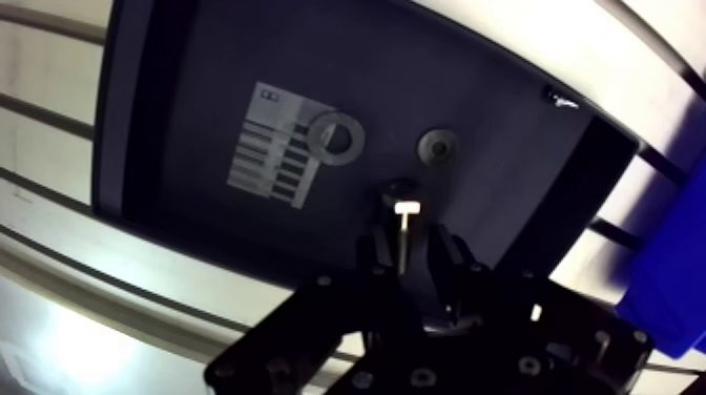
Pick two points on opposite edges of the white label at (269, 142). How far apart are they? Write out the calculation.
Actual size ≈ 3.0 cm
Edges: (240, 133), (308, 154)
Apparent size = √((308 - 240)² + (154 - 133)²) = 71 px
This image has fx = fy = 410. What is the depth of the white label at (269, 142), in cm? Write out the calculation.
Distance = focal length · actual size / apparent size = 410 · 3.0 / 71 = 17.3 cm
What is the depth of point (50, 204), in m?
0.195
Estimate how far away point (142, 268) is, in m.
0.216
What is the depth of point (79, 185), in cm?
18.7
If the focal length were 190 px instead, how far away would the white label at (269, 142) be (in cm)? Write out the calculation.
Distance = focal length · actual size / apparent size = 190 · 3.0 / 71 = 8.0 cm
